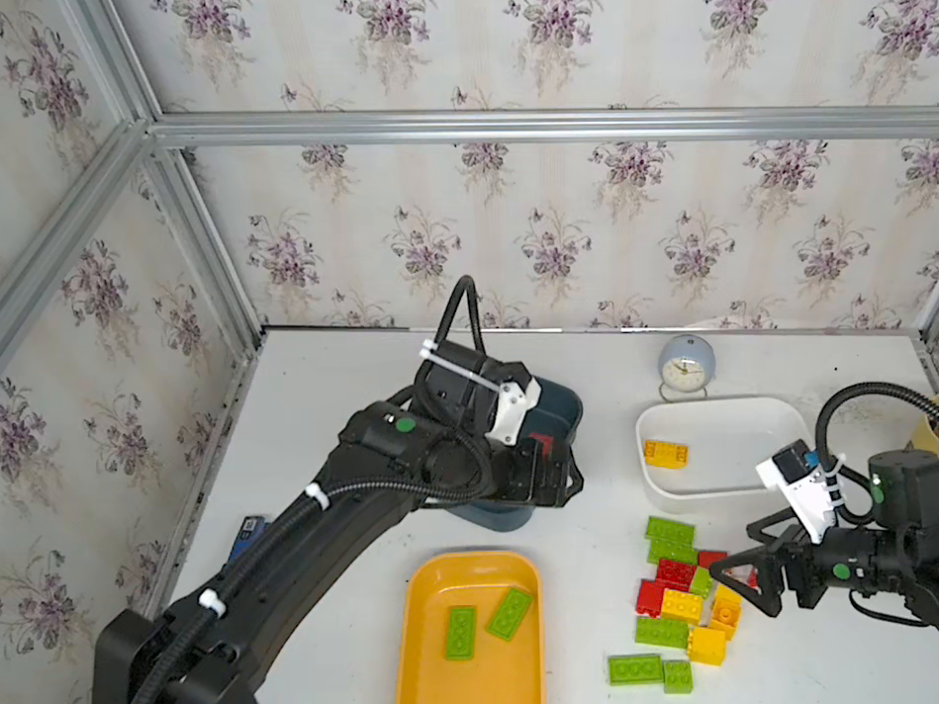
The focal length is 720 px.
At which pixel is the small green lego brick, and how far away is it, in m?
(680, 675), 0.852 m
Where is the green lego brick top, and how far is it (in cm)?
(665, 540), 98.0 cm
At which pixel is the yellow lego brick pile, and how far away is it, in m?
(706, 646), 0.865 m
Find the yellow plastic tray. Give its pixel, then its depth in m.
(472, 631), 0.908 m
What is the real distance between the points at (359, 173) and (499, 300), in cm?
29.9
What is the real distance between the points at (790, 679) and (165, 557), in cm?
84.9
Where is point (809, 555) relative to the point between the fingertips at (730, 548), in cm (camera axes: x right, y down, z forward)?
5.5, -1.1, -8.8
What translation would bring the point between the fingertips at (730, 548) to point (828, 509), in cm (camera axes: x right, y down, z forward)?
7.6, -5.2, -7.6
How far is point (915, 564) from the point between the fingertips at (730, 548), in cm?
20.0
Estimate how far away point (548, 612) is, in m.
0.94
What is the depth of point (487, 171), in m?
1.09
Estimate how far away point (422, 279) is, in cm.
121.9
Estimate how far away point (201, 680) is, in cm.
40.6
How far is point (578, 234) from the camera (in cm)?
117.2
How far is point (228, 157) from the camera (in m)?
1.07
